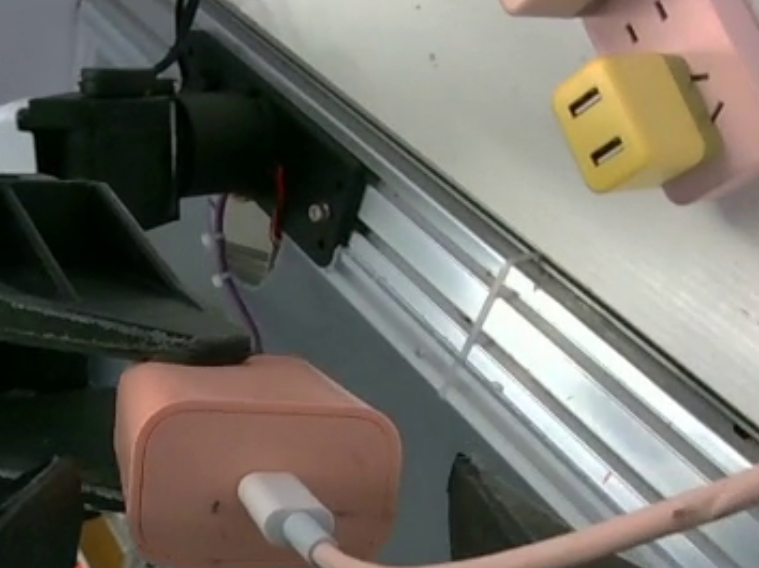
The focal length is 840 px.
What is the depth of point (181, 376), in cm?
14.1
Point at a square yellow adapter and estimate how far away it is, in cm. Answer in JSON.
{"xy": [640, 127], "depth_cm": 26.2}
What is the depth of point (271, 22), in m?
0.519
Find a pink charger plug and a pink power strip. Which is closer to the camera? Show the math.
Pink charger plug: at (200, 427), depth ~ 12.6 cm
Pink power strip: at (687, 9), depth ~ 28.3 cm
Comparison: 12.6 < 28.3
Closer to the camera: pink charger plug
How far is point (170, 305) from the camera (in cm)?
17.2
